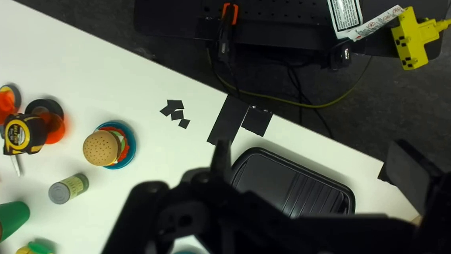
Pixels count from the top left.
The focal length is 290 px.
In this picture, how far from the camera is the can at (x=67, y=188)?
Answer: roughly 56.3 centimetres
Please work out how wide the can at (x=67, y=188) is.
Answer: roughly 4.1 centimetres
